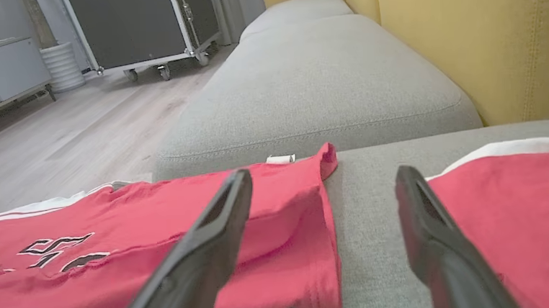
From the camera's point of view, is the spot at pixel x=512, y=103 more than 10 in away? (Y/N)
Y
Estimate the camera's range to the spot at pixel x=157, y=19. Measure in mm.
I'd estimate 2453 mm.
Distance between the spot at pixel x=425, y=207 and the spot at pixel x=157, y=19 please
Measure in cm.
Around 266.1 cm.
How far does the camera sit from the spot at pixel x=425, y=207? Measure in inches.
That's 3.5 in.
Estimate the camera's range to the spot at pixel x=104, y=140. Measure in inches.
69.9 in.
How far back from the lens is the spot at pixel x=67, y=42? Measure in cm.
Roughly 329.5 cm from the viewpoint.
